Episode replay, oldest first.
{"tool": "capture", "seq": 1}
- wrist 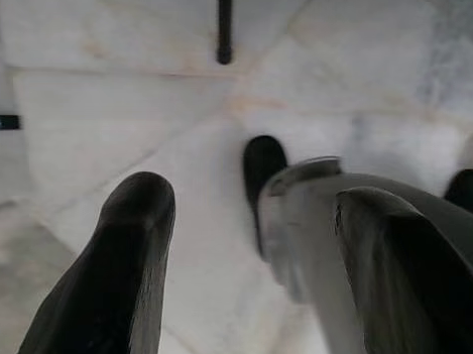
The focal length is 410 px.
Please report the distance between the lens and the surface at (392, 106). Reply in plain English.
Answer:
The distance between the lens and the surface at (392, 106) is 61.9 centimeters.
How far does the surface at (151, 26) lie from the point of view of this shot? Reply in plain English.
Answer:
Along the camera's viewing axis, the surface at (151, 26) is 60.2 centimeters out.
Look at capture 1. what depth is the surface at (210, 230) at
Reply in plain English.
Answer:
The camera is separated from the surface at (210, 230) by 62.7 centimeters.
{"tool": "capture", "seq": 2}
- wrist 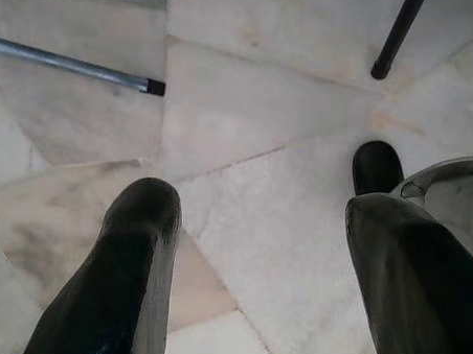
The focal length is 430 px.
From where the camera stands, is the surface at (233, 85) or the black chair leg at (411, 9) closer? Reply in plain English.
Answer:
In the comparison between the surface at (233, 85) and the black chair leg at (411, 9), the closer to the camera is the black chair leg at (411, 9).
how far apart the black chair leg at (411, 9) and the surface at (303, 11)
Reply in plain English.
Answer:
Straight-line distance, the black chair leg at (411, 9) to the surface at (303, 11): 17.5 centimeters.
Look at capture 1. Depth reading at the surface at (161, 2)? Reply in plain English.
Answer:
The camera is separated from the surface at (161, 2) by 59.8 centimeters.
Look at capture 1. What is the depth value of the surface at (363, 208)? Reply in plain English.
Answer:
Along the camera's viewing axis, the surface at (363, 208) is 8.8 centimeters out.
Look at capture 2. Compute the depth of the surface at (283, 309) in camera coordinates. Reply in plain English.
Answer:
The z-distance from the camera to the surface at (283, 309) is 65.6 centimeters.
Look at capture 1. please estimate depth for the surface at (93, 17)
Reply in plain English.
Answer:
The picture puts the surface at (93, 17) at a depth of 60.1 centimeters.
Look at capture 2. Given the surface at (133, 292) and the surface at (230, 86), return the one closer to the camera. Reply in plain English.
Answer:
Of the surface at (133, 292) and the surface at (230, 86), the camera is closer to the surface at (133, 292).
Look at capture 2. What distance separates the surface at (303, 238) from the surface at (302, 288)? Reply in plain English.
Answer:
Going straight from the surface at (303, 238) to the surface at (302, 288) covers 7.9 centimeters.
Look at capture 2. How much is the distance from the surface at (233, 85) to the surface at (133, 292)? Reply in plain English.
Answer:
Measured in 3D, the distance from the surface at (233, 85) to the surface at (133, 292) is 61.7 centimeters.
